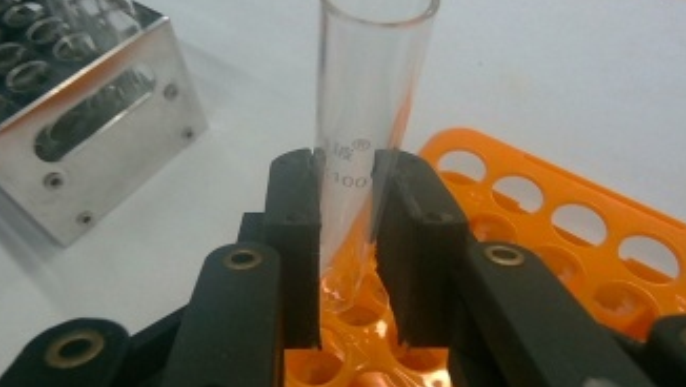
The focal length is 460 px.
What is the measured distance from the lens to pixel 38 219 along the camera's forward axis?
0.200 metres

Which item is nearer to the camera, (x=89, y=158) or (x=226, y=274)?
(x=226, y=274)

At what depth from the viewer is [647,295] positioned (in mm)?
146

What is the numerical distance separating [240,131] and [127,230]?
83 millimetres

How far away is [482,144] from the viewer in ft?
0.603

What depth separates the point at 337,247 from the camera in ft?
0.311

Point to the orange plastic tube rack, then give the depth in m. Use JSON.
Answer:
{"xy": [602, 245], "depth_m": 0.157}

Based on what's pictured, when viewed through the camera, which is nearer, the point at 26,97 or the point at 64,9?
the point at 26,97

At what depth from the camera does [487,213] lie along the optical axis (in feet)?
0.542

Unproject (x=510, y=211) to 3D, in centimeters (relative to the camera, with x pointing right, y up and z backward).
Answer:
(5.9, -0.6, -16.6)

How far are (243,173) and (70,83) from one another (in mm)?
92

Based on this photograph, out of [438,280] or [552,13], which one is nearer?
[438,280]

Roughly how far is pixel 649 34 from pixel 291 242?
31.3cm

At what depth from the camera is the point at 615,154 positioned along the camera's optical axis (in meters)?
0.241

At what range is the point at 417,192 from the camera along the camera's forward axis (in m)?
0.087

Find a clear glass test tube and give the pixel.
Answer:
(371,99)

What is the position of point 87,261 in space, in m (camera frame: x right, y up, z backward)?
(-0.125, -0.033, -0.214)

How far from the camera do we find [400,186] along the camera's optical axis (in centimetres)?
8.8

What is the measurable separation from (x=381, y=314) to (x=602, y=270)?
72 millimetres
